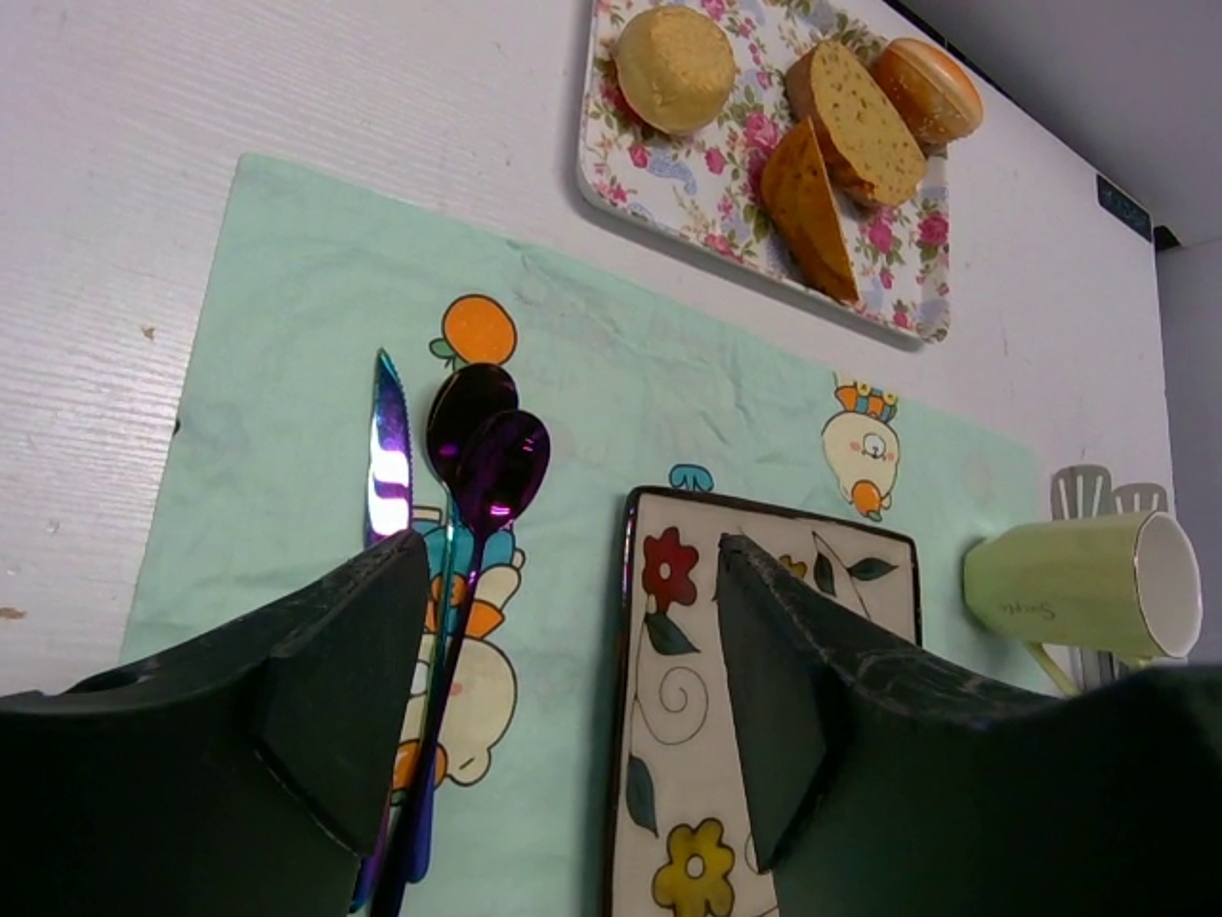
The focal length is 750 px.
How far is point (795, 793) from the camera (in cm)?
8.9
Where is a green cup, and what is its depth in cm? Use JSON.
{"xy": [1110, 583], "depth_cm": 41.3}
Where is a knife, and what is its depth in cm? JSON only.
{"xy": [388, 491], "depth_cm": 30.7}
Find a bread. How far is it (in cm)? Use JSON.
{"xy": [871, 151], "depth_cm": 47.0}
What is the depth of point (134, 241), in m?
0.271
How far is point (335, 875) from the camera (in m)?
0.097
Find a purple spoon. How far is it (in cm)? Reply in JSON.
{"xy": [503, 467], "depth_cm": 31.1}
